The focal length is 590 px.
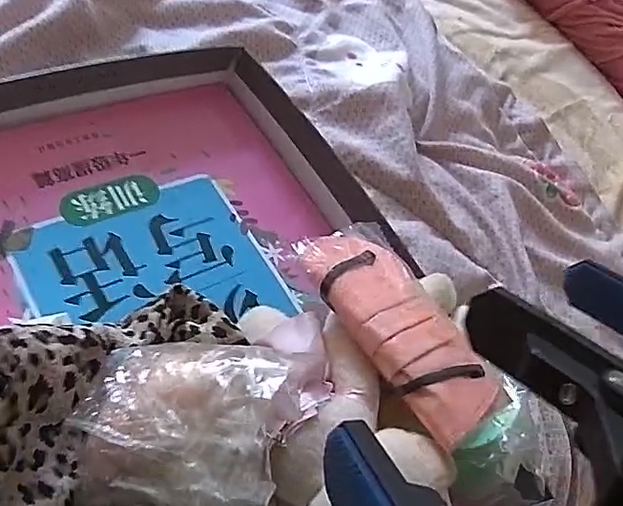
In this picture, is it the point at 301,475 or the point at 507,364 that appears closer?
the point at 507,364

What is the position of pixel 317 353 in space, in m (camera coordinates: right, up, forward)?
(0.002, -0.033, 0.194)

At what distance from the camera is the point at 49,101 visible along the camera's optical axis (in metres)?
0.265

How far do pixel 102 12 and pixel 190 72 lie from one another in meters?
0.077

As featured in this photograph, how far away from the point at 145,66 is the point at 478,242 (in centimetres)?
22.2

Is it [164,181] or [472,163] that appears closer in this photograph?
[164,181]

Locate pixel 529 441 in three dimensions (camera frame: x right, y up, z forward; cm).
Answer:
(9.8, -7.7, 23.3)

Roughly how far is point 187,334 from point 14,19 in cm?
23.2

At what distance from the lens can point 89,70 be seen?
269mm

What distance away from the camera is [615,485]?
9.5cm

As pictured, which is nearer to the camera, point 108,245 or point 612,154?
point 108,245

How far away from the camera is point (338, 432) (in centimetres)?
11.8

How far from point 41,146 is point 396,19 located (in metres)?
0.330

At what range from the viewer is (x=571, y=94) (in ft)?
1.926

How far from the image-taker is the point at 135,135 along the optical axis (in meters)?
0.290

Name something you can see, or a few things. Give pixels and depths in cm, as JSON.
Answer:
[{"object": "grey tray", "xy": [56, 79], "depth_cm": 25.9}, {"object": "pink book", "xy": [56, 170], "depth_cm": 25.7}, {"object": "leopard-print cloth", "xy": [56, 428], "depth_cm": 15.3}]

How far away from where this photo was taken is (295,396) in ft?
0.600

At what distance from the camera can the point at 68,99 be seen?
10.75 inches
